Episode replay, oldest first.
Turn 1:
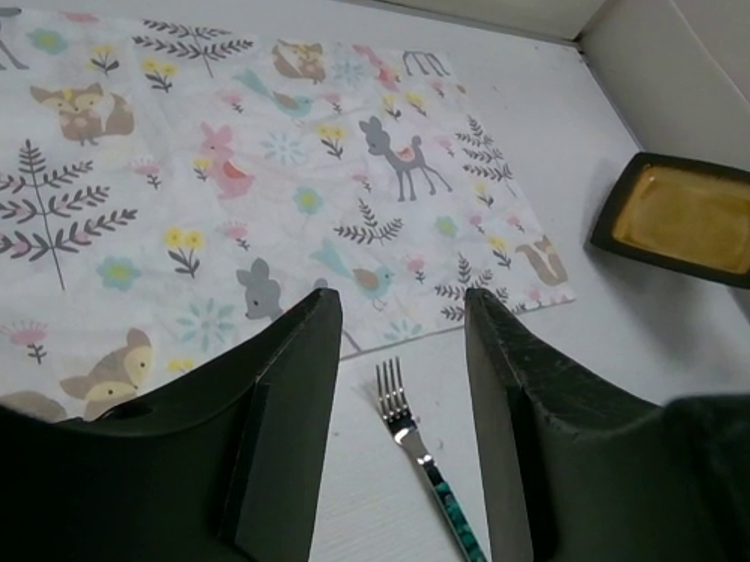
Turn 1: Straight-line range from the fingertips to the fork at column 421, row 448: 12.9 in.
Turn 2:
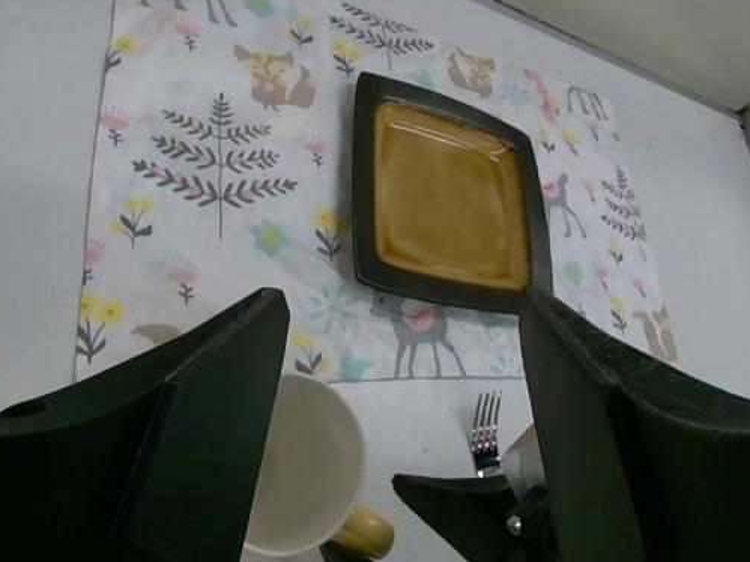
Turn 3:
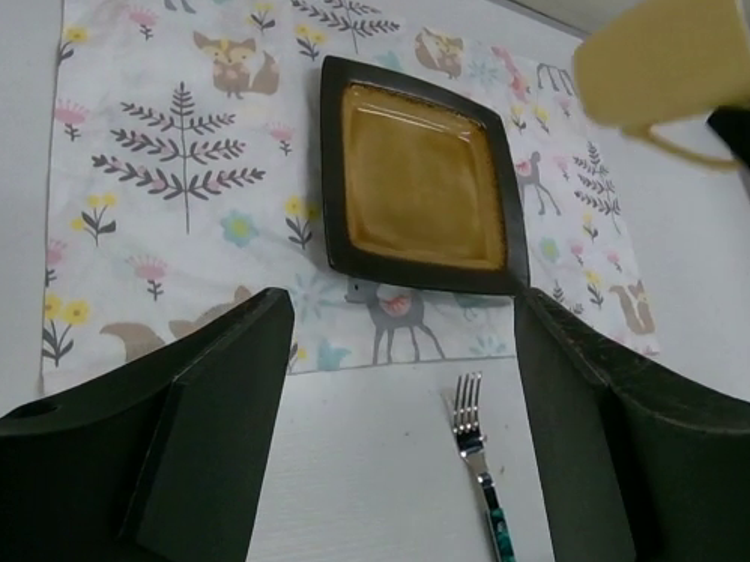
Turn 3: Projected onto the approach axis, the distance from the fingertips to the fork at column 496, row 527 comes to 0.8 in.
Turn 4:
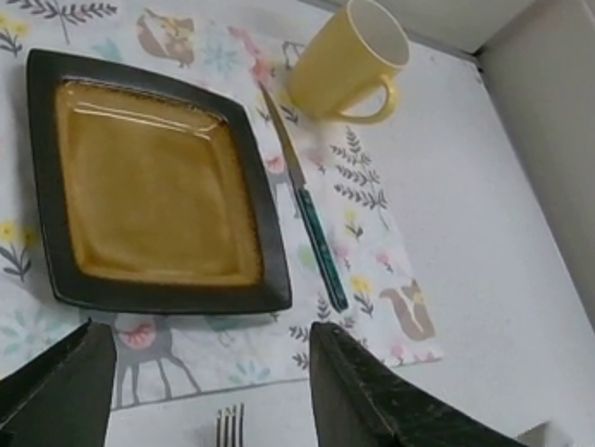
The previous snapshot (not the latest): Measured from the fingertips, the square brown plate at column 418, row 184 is 14.4 in away.
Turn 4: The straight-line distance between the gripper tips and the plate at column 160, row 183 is 14.5 in.
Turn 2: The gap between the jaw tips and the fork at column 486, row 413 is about 13.2 in.
